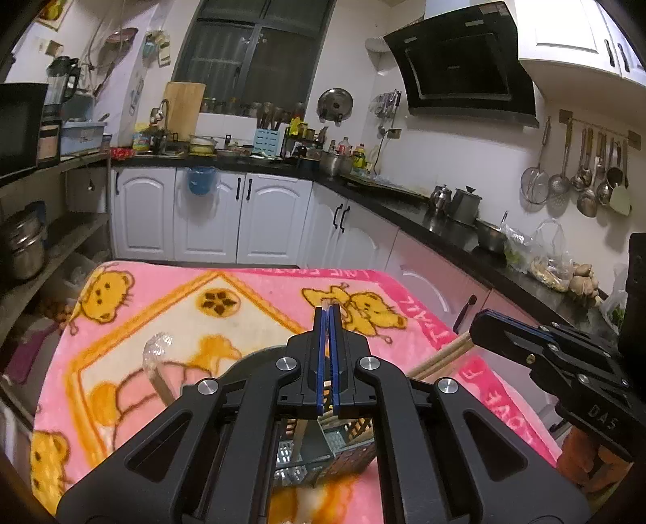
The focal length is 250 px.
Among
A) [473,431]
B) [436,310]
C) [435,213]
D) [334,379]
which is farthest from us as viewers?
[435,213]

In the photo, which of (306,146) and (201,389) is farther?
(306,146)

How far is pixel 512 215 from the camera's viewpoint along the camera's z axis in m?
0.86

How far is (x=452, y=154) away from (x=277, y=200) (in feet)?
3.45

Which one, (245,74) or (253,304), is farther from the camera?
(245,74)

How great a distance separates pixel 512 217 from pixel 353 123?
150.9cm

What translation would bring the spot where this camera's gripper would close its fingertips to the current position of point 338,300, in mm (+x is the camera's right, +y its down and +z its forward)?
(36, 62, 422)

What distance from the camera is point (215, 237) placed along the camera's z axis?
140.3 cm

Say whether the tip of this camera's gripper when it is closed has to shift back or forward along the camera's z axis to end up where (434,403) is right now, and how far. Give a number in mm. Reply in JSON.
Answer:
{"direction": "back", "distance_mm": 70}

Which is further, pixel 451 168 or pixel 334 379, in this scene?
pixel 451 168

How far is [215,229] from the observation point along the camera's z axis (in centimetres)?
138.0

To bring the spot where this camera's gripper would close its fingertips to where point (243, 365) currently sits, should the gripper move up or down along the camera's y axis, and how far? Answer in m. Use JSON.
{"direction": "down", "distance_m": 0.049}

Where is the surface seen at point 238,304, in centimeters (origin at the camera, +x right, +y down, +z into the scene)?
(-16.2, 9.3, 45.7)

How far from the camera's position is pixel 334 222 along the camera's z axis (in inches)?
46.59

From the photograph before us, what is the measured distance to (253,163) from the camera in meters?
1.34

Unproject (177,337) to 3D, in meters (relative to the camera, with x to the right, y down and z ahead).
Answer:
(-0.233, 0.130, 0.337)

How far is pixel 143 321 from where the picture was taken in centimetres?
33.9

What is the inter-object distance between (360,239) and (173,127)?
1.54m

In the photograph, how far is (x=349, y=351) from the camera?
8.7cm

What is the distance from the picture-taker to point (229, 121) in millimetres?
1571

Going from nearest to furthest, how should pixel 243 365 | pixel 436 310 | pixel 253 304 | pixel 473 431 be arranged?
pixel 473 431
pixel 243 365
pixel 253 304
pixel 436 310

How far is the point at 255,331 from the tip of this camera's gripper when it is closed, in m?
0.31

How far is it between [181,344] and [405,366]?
376mm

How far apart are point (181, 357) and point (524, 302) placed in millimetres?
635

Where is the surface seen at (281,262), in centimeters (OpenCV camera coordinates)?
(-27.4, 3.6, 164.0)

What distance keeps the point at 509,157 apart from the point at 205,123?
192.4 cm

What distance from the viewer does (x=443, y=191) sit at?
103.4cm
